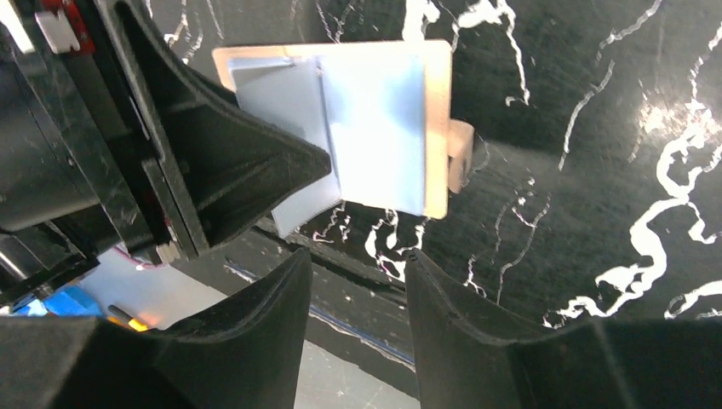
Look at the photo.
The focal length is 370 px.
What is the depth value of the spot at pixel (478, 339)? Around 0.061 meters.
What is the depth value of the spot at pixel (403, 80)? Around 0.198 meters.
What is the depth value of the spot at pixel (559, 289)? Around 0.228 meters.
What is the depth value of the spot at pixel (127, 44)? Around 0.108 meters.
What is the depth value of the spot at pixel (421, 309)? Around 0.111 meters.
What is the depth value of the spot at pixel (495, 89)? Around 0.184 meters.
